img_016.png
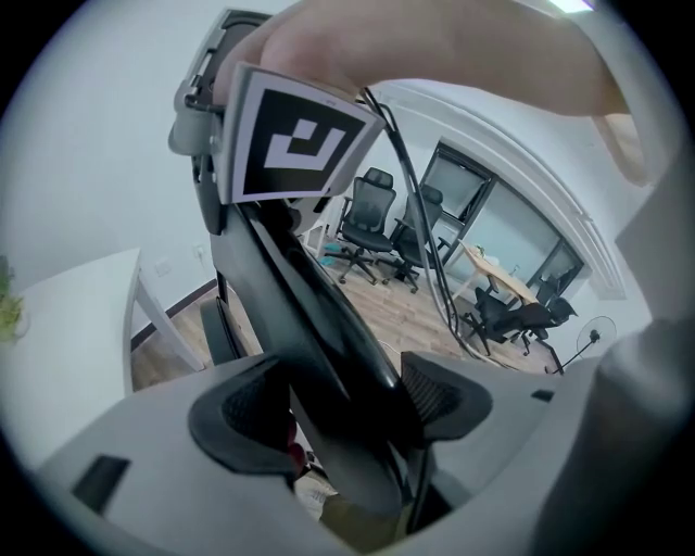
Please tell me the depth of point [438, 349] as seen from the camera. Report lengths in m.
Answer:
1.38 m
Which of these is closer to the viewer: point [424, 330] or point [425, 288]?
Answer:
Point [424, 330]
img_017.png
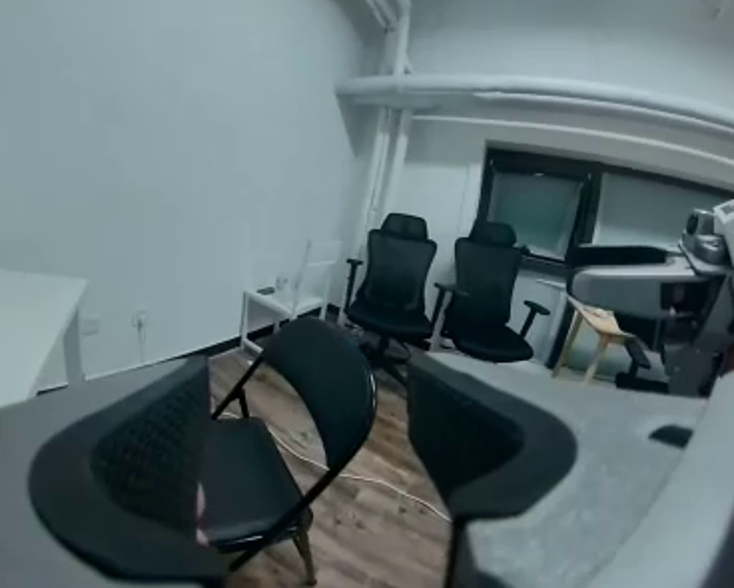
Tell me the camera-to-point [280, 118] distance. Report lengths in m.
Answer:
1.62 m
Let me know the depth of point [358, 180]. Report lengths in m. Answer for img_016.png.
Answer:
1.70 m
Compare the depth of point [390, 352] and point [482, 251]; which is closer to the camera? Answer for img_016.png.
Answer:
Point [390, 352]
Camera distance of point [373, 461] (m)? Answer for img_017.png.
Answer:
1.41 m
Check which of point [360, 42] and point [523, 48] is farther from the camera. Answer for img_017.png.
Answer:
Point [360, 42]
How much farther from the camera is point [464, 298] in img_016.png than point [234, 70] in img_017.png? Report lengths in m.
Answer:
1.12 m
